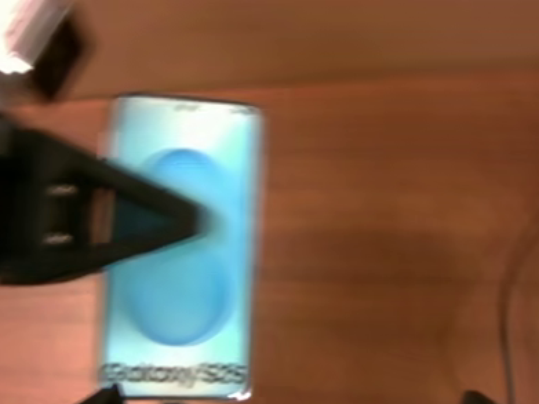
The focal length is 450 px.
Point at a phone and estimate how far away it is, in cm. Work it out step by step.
Location: (186, 248)
Opposite edges: (173, 397), (188, 98)
Apparent size = √((188 - 173)² + (397 - 98)²) = 299 px
True size ≈ 13.9 cm
Depth = focal length · true size / apparent size = 450 · 13.9 / 299 = 20.9 cm
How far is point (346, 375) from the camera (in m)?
0.373
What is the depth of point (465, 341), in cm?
36.5
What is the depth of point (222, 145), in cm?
21.2
